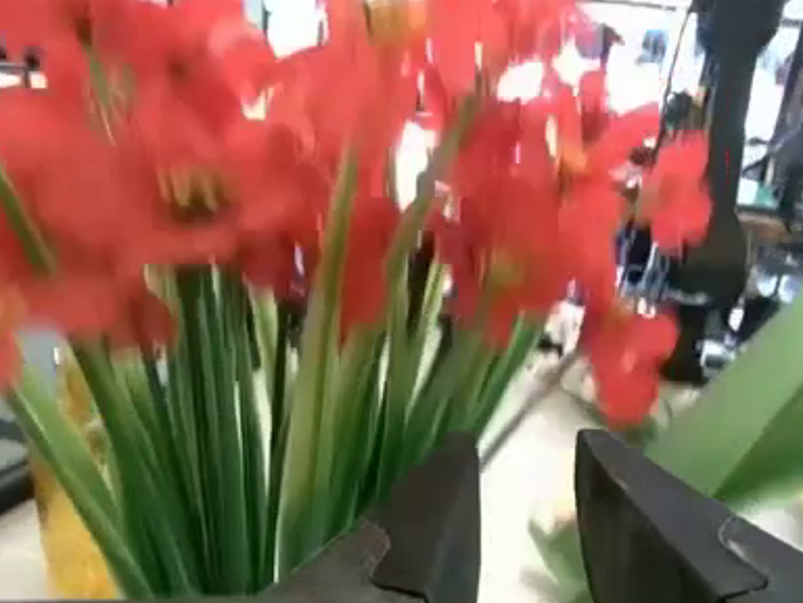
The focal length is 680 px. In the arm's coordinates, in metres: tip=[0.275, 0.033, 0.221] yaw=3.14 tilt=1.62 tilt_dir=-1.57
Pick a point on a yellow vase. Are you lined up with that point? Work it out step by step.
Yellow vase: at (78, 572)
Going straight down, the gripper lands: below the picture
Error right in the picture: about -0.186 m
Error up in the picture: about 0.200 m
Picture right, in the arm's axes = (cos(yaw), sin(yaw)) = (cos(3.14), sin(3.14)) = (-1.000, 0.002)
Picture up, in the arm's axes = (-sin(yaw), cos(yaw)) = (-0.002, -1.000)
Move = error right * picture right + error up * picture up = -0.186 * (-1.000, 0.002) + 0.200 * (-0.002, -1.000) = (0.186, -0.200) m
Goal = tip + move = (0.275, 0.033) + (0.186, -0.200) = (0.461, -0.167) m
Distance to move = sqrt(0.186^2 + (-0.200)^2) = 0.273 m
Lined up (within 0.02 m)? 0.273 >= 0.02, so no
